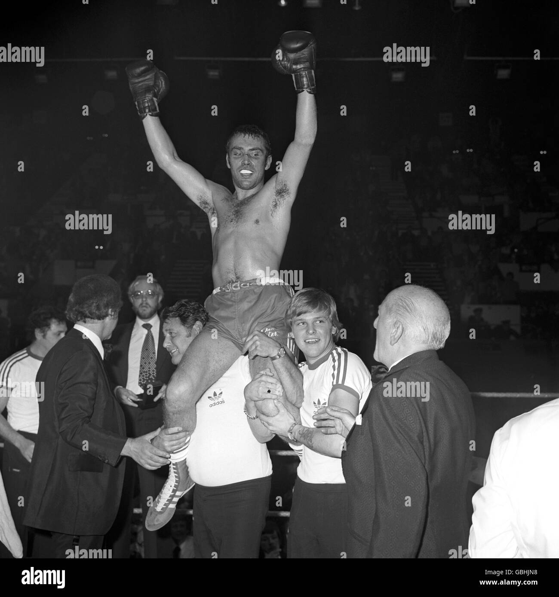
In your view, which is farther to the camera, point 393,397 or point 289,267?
point 289,267

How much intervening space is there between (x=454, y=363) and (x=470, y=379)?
48 centimetres

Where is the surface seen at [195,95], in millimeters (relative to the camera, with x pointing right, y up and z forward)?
(-1410, 3384, 10000)

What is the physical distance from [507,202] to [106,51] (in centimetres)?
621

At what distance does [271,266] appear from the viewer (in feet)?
8.74

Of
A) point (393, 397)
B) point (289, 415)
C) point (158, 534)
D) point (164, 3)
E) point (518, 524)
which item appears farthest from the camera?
point (164, 3)

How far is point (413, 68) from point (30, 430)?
8.45 m

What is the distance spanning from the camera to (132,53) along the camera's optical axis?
23.0ft

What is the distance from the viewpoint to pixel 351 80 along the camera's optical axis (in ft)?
33.5

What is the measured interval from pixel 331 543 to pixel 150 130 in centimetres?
197

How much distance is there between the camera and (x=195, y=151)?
407 inches

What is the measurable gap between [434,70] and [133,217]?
209 inches

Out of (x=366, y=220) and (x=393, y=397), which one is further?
(x=366, y=220)

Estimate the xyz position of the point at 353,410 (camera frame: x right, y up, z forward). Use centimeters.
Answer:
(26, -39, 208)

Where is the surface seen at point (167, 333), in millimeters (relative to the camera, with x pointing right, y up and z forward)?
(-518, -165, 2783)

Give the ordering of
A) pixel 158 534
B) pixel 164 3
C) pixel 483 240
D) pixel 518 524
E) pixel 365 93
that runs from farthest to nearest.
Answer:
pixel 365 93
pixel 483 240
pixel 164 3
pixel 158 534
pixel 518 524

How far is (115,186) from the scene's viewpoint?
33.2 ft

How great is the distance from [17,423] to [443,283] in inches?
260

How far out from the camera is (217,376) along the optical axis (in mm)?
2426

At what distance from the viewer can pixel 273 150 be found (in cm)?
934

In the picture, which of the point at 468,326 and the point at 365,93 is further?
the point at 365,93

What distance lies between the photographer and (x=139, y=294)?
11.5 feet

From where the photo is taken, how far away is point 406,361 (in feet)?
5.79
